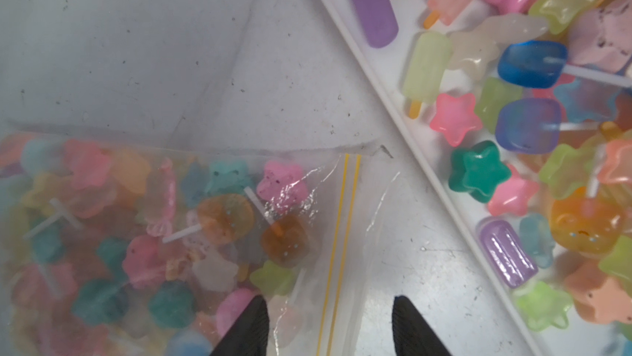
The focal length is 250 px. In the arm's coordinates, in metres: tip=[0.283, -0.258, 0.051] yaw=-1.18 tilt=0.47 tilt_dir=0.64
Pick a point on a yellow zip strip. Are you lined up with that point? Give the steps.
Yellow zip strip: at (347, 231)
Spot straight below the gripper: (342, 274)
Error right in the picture ≈ 0.003 m
Error up in the picture ≈ 0.020 m
Picture right, in the arm's axes = (cos(yaw), sin(yaw)) = (cos(-1.18), sin(-1.18)) = (0.381, -0.925)
Picture up, in the arm's axes = (-sin(yaw), cos(yaw)) = (0.925, 0.381)
Move = error right · picture right + error up · picture up = 0.003 · (0.381, -0.925) + 0.020 · (0.925, 0.381) = (0.020, 0.005) m
New position = tip + move = (0.283, -0.258) + (0.020, 0.005) = (0.303, -0.253) m
Distance to move = √(0.020² + 0.005²) = 0.021 m
Lined up (within 0.02 m)? 0.021 ≥ 0.02, so no
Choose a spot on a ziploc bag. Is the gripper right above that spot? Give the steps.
Ziploc bag: at (144, 239)
Spot straight below the gripper: (342, 274)
Error right in the picture ≈ -0.094 m
Error up in the picture ≈ 0.018 m
Picture right, in the arm's axes = (cos(yaw), sin(yaw)) = (cos(-1.18), sin(-1.18)) = (0.381, -0.925)
Picture up, in the arm's axes = (-sin(yaw), cos(yaw)) = (0.925, 0.381)
Move = error right · picture right + error up · picture up = -0.094 · (0.381, -0.925) + 0.018 · (0.925, 0.381) = (-0.019, 0.094) m
New position = tip + move = (0.283, -0.258) + (-0.019, 0.094) = (0.264, -0.164) m
Distance to move = √((-0.019)² + 0.094²) = 0.096 m
Lined up (within 0.02 m)? 0.096 ≥ 0.02, so no
